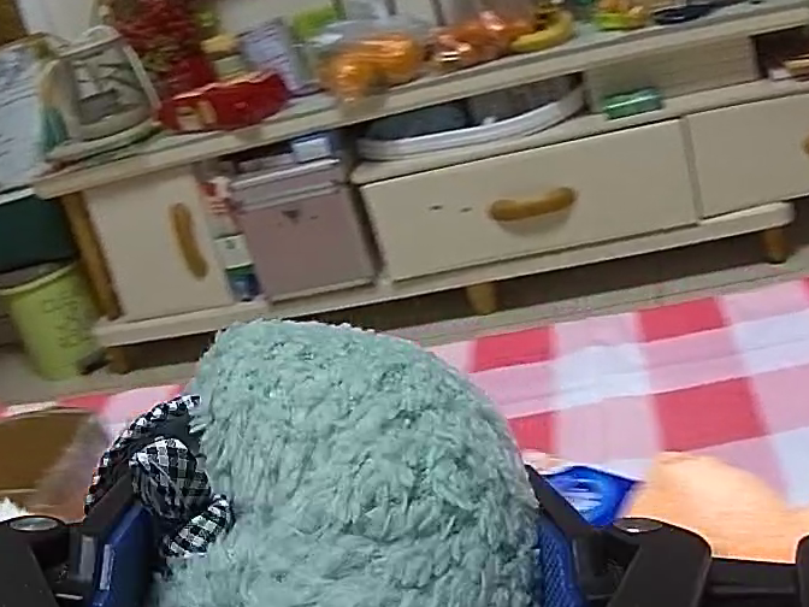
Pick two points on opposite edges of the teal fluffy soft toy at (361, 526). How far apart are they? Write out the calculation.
Actual size ≈ 4.1 cm
Edges: (188, 522), (537, 531)
Size in pixels = √((537 − 188)² + (531 − 522)²) = 349 px
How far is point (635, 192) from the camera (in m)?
1.274
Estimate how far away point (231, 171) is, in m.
1.427
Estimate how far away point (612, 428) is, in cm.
38.5
